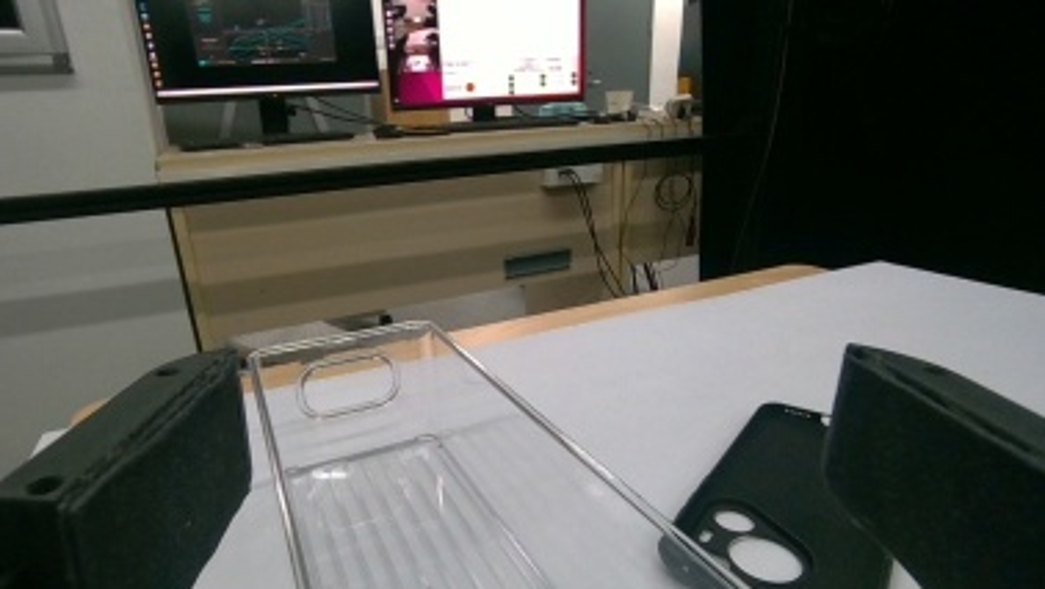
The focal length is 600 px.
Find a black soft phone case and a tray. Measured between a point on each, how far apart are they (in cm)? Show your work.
Black soft phone case: pixel (764, 485), depth ≈ 29.9 cm
Tray: pixel (471, 540), depth ≈ 27.3 cm
Gap across the image ≈ 14.8 cm
Depth gap = 29.9 − 27.3 = 2.6 cm
Straight-line distance = √(gap across the image² + depth gap²) = √(14.8² + 2.6²) = 15.0 cm
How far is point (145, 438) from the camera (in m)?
0.067
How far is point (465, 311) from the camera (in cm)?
221.9
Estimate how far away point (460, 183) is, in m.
1.529
